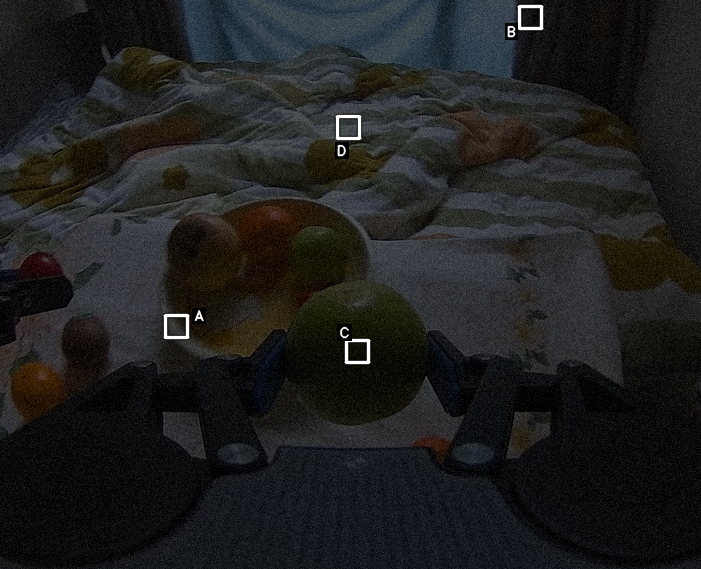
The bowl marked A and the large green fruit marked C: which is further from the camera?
I'd go with the bowl.
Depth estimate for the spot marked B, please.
That's 0.981 meters.
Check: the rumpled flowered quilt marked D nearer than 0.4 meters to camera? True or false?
False.
